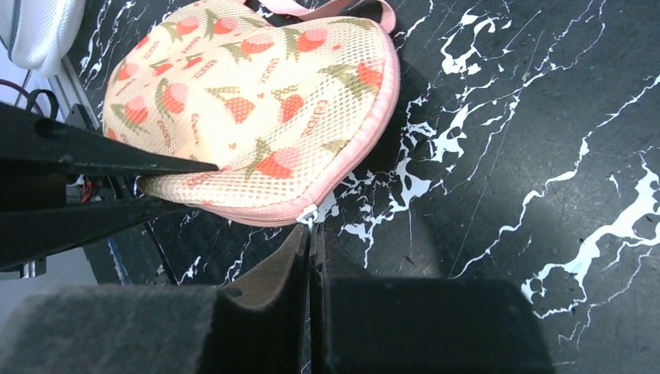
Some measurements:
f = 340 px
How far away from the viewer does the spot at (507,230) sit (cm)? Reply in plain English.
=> Seen from the camera, the spot at (507,230) lies at a depth of 19.4 cm.
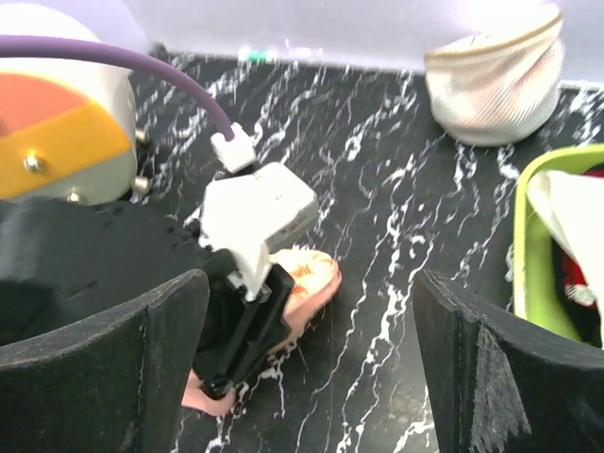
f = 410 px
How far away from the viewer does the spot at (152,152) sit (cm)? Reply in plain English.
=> Seen from the camera, the spot at (152,152) lies at a depth of 72.3 cm.
